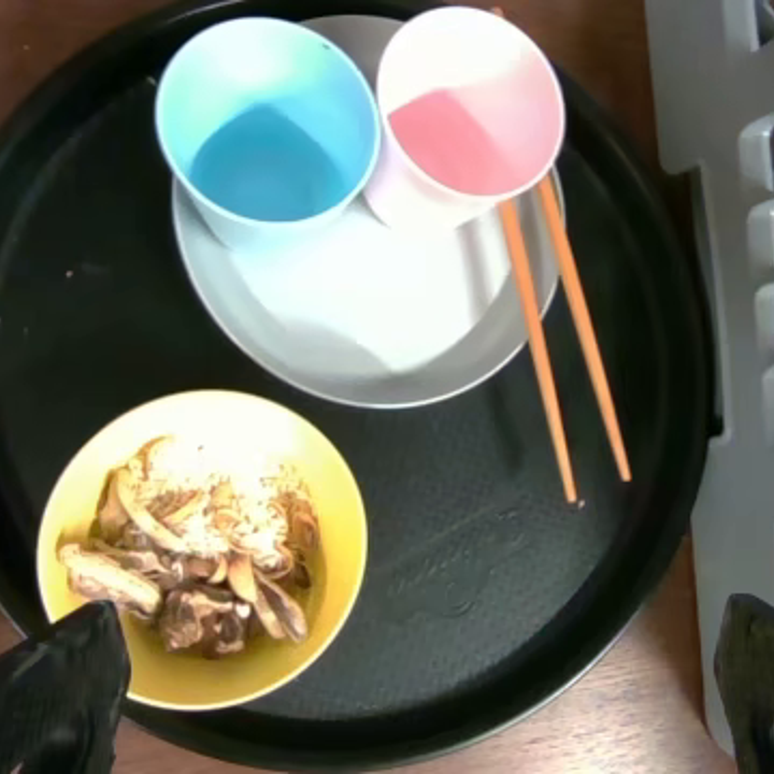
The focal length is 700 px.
- TCP centering move for the blue cup seen at 265,110: 6.5 cm left, 5.0 cm up
- TCP to the blue cup seen at 265,110 along tool axis: 22.9 cm
- the round black tray seen at 69,332 separation from fingertips: 26.5 cm
